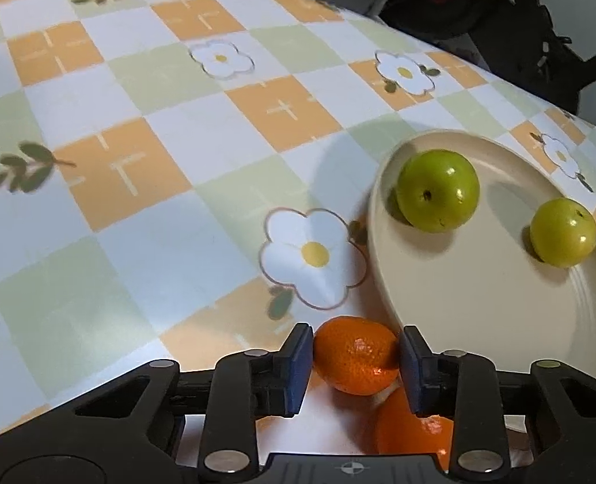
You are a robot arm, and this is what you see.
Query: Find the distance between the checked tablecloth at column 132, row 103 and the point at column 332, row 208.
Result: 127 mm.
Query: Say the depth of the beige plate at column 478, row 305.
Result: 224 mm.
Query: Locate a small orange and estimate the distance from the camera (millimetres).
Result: column 355, row 362, 145 mm
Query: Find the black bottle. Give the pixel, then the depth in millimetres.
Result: Not visible.
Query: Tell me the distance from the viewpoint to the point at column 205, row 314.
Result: 179 mm.
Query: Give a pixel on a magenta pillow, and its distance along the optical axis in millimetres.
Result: Not in view.
